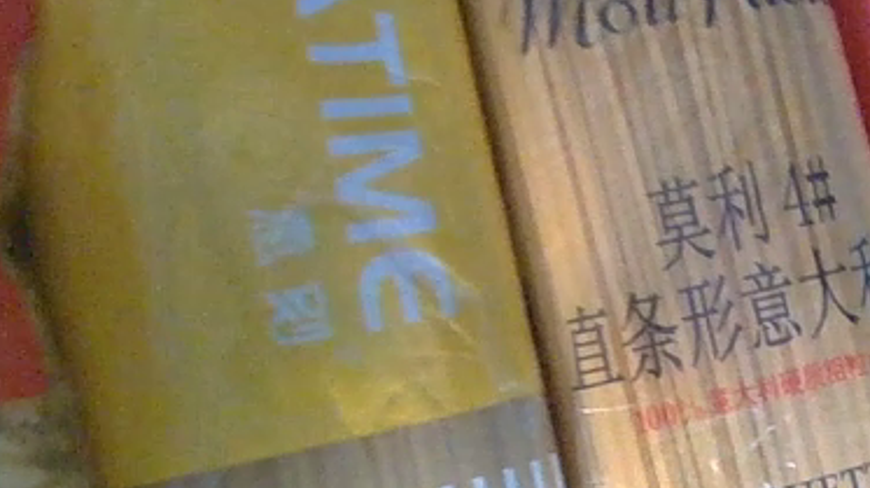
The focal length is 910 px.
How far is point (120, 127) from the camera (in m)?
0.142
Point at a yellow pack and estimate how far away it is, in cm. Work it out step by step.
Pixel: (269, 295)
Edge pixels: (34, 105), (458, 14)
Apparent size = sqrt((458 - 34)^2 + (105 - 14)^2) = 434 px
True size: about 7.1 cm
Depth = focal length * true size / apparent size = 910 * 7.1 / 434 = 14.9 cm
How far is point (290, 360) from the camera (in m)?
0.141
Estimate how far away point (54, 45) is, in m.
0.143
